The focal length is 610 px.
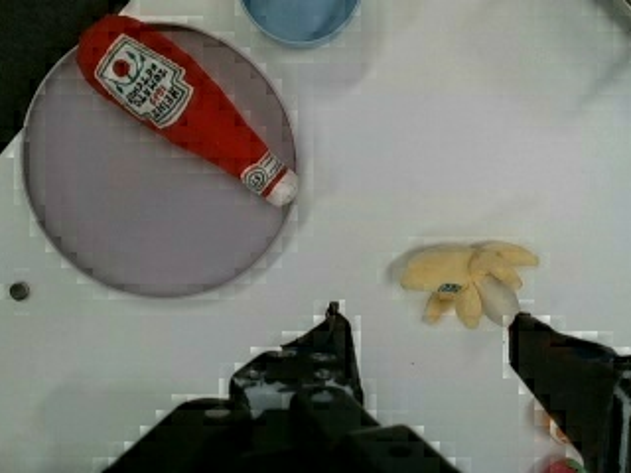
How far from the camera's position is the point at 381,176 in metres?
0.60

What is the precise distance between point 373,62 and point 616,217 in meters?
0.29

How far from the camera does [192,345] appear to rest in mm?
588

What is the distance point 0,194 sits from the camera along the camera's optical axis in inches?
22.57

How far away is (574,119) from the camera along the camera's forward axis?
2.010 ft

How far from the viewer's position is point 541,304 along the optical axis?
0.61 metres

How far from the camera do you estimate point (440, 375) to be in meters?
0.60

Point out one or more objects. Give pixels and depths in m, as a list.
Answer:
- banana [464,276]: 0.591 m

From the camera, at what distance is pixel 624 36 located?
2.017ft

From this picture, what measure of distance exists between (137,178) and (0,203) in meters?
0.13

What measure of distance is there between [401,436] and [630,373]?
6.5 centimetres

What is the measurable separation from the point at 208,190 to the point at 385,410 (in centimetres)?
27.7

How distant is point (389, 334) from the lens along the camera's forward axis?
0.60m

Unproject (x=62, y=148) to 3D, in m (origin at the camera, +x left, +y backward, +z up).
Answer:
(0.235, -0.565, 0.082)

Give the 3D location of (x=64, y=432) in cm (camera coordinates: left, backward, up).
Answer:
(23.9, -58.1, -18.6)
